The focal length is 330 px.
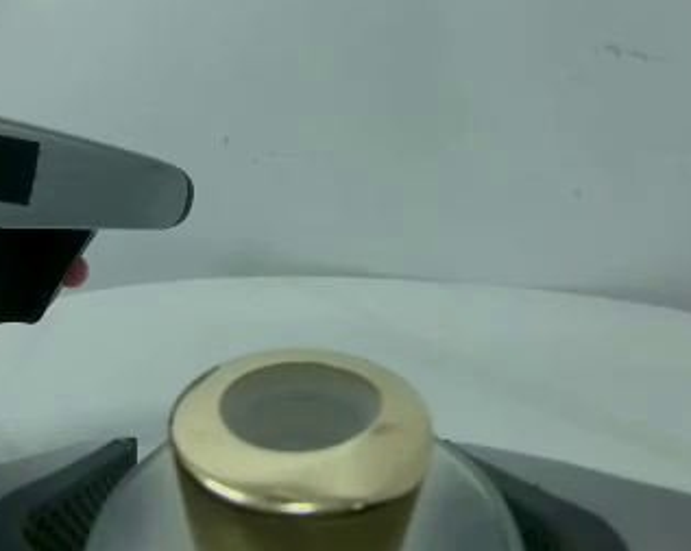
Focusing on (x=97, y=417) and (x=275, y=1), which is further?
(x=275, y=1)

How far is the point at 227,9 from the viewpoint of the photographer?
42.9cm

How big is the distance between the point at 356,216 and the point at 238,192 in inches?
7.63

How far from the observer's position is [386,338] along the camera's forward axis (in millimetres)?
336

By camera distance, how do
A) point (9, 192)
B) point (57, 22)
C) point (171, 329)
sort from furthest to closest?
point (57, 22)
point (171, 329)
point (9, 192)

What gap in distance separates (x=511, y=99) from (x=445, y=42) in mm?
108

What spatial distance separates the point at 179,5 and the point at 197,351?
1.953 ft

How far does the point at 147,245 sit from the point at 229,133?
286mm

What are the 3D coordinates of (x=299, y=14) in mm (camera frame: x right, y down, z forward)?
(-49, -382, 410)

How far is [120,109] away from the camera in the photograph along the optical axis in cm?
51.9

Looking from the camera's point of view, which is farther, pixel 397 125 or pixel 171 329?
pixel 397 125

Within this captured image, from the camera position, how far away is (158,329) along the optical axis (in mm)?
325

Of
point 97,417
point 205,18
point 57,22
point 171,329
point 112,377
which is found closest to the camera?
point 97,417

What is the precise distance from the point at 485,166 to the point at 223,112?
393mm

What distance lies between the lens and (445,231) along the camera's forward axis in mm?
441

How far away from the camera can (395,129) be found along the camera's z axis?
42.6cm

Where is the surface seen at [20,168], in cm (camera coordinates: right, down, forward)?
(-8.2, -3.0, 5.8)

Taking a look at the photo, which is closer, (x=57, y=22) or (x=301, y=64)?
(x=301, y=64)

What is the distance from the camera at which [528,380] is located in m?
0.287

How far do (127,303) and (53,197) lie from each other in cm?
36.5

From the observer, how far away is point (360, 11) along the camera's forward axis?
15.49 inches

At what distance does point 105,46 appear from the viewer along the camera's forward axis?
19.42 inches

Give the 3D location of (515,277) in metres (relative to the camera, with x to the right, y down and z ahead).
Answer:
(0.225, 0.002, 0.431)
